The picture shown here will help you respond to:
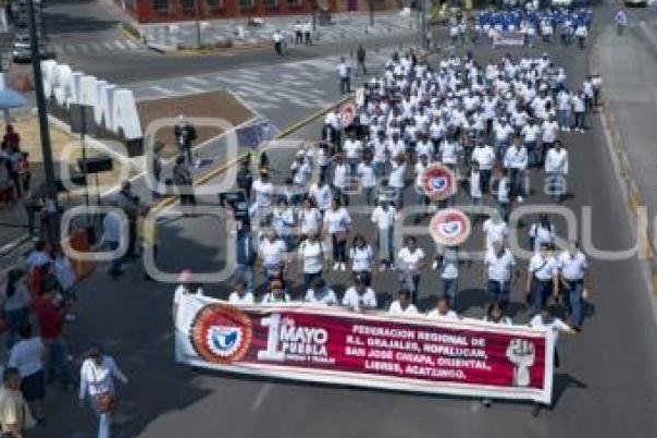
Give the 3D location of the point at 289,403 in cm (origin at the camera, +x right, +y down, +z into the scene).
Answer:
(-54, 259, 1279)

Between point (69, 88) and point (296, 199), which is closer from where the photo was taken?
point (296, 199)

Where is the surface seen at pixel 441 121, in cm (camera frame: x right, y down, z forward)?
(298, -258, 2373)

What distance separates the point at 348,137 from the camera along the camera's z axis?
24.8 metres

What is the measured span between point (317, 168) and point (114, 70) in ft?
85.2

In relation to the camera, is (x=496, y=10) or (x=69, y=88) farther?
(x=496, y=10)

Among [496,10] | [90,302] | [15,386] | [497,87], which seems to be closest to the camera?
[15,386]

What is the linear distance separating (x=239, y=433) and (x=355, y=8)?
61990 mm

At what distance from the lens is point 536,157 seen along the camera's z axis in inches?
972

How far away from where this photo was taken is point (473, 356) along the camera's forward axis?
40.9 ft

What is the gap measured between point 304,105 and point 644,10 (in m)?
48.4

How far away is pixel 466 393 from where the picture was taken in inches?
497

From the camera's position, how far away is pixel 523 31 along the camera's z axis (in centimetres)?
5222

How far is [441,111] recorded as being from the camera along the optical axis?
24593mm

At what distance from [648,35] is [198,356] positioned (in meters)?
51.3

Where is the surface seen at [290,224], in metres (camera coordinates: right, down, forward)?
(-0.72, 0.11, 17.34)

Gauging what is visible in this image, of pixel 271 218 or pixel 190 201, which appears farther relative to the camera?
pixel 190 201

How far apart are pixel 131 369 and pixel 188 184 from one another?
882 centimetres

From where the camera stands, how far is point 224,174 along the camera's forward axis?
2590 centimetres

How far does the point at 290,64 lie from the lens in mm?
47613

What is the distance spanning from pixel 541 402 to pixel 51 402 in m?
6.87

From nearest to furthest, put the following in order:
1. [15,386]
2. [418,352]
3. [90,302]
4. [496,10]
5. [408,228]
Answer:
[15,386] < [418,352] < [90,302] < [408,228] < [496,10]

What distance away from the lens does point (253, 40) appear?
5717 cm
